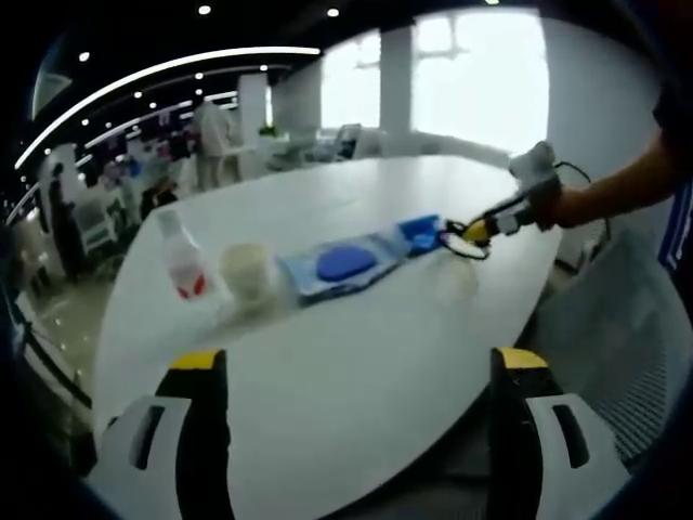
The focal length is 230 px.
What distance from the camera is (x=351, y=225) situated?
544 millimetres

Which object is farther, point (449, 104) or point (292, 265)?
point (449, 104)

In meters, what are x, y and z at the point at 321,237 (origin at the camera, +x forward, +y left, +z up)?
(0.495, 0.075, 0.039)

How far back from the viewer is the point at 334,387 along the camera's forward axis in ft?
0.706

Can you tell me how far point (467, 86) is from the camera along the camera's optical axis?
71.79 inches

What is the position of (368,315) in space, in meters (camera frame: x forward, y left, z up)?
(0.307, -0.018, -0.082)

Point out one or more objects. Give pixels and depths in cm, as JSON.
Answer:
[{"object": "red label", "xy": [193, 286], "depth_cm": 22.9}, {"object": "pale paper cup", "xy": [248, 271], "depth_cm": 26.6}, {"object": "broad white oval table", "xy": [357, 358], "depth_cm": 24.8}, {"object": "blue disc", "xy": [344, 263], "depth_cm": 38.8}, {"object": "small blue printed packet", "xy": [421, 231], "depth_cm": 47.7}]

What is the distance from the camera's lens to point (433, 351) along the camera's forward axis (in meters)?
0.251

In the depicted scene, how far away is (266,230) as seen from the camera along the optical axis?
0.529 meters

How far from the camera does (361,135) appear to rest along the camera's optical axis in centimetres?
234.3

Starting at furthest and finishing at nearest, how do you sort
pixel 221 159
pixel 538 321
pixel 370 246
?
pixel 221 159
pixel 370 246
pixel 538 321

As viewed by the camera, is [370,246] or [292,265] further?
[370,246]

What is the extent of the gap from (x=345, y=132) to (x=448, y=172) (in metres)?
1.984

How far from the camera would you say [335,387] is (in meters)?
0.215

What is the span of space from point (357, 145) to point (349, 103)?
1.754 meters

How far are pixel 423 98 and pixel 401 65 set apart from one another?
2.043 feet

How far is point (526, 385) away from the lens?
2.44 inches

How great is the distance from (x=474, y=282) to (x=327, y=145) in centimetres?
280.1
